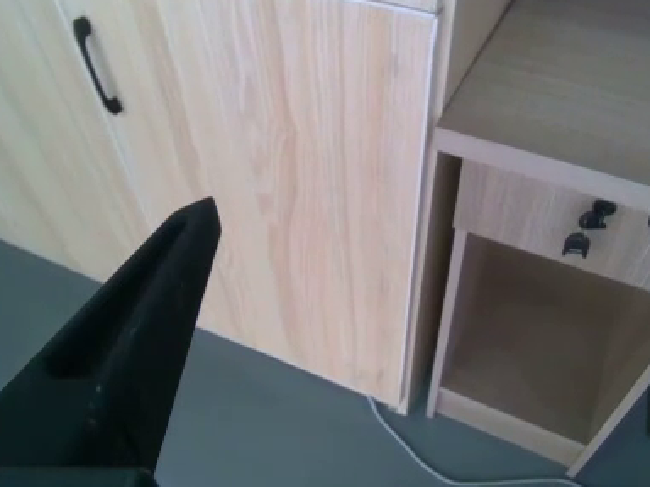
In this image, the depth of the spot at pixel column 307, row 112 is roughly 57 centimeters.
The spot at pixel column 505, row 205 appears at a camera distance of 55 centimeters.
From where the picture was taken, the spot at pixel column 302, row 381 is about 106 centimeters away.
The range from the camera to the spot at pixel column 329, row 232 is 69 centimeters.
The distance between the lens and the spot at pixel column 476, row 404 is 91 centimeters.
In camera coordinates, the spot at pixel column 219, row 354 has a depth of 110 centimeters.
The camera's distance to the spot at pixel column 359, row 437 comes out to 99 centimeters.
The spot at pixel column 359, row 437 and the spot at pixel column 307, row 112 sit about 64 centimeters from each other.
